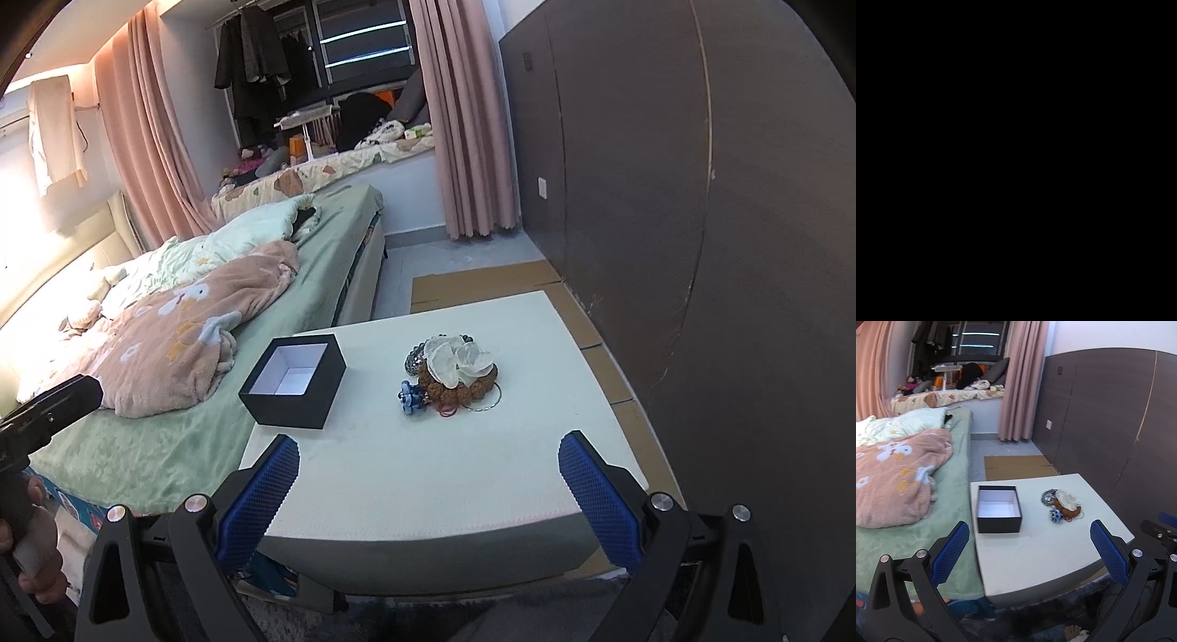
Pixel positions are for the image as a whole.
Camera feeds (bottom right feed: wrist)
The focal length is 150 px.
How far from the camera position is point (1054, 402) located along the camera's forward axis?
1.401 meters

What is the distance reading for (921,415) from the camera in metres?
0.822

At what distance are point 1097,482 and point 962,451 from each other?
87.9cm

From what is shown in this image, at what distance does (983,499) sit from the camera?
43.9cm

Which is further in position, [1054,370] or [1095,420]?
[1054,370]

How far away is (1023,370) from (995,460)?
1083mm

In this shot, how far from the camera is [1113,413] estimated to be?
73.7 cm

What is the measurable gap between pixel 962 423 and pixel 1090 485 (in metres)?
1.079

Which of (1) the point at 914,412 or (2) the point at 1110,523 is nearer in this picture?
(2) the point at 1110,523

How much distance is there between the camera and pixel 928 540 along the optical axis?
1.016 ft

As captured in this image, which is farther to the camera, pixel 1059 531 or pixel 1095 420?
pixel 1095 420

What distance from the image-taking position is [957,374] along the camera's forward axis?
6.140ft

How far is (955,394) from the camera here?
1497 mm

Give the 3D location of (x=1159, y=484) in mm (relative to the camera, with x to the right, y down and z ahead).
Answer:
(693, 16, 494)

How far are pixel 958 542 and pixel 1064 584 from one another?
434 mm

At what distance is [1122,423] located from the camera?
2.245 ft

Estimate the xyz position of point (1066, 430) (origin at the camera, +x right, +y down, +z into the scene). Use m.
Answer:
(0.448, -0.466, 1.263)
